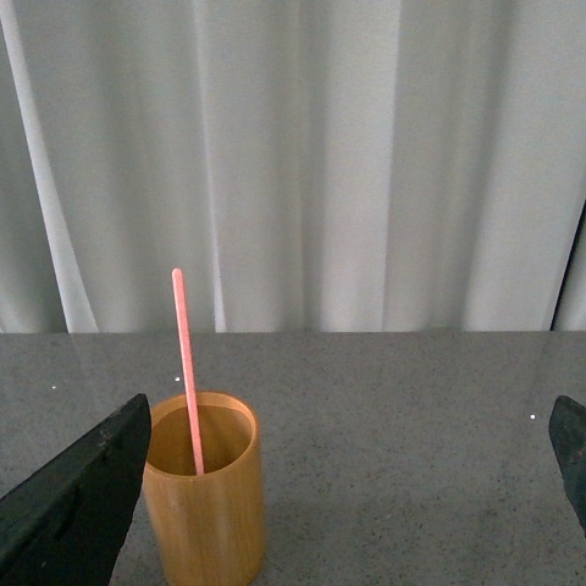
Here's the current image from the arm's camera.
Looking at this image, is the gripper to the left of the holder @ (203, 490)? Reply YES or NO.
=> NO.
Are the fingertips left or right of the chopstick @ (186, 366) from this viewpoint?
=> Right.
For reaching the holder @ (203, 490), does the chopstick @ (186, 366) go up or down in the picture?
=> Down.
